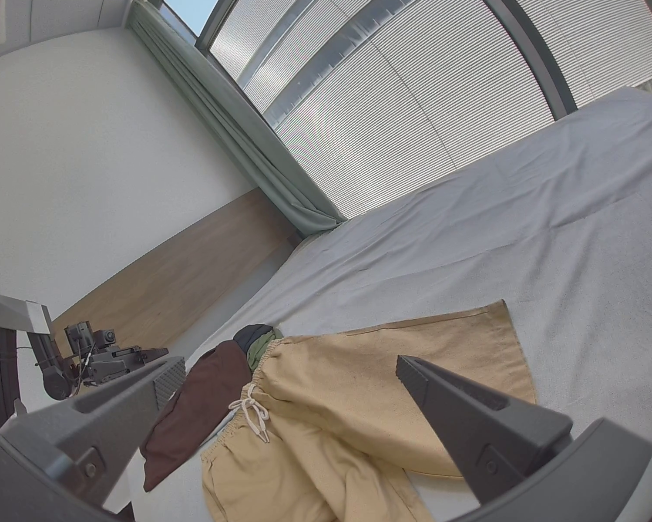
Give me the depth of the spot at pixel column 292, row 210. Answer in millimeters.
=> 1323 millimeters
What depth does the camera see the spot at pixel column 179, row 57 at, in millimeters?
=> 935 millimeters
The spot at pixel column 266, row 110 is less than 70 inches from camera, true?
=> yep
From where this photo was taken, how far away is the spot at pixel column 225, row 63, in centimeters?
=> 110.7 centimeters
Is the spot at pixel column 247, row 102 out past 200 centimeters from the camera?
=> nope
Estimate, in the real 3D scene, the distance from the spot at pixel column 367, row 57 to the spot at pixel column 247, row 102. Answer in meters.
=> 0.731 meters
